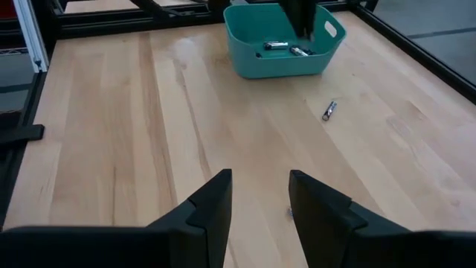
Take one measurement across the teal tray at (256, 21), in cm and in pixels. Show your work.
Real size ≈ 20.1 cm
Edge pixels: (229, 42), (345, 34)
Apparent size = √((345 - 229)² + (42 - 34)²) = 116 px
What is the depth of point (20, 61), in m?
1.569
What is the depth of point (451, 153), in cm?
35.5
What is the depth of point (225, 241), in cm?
8.7
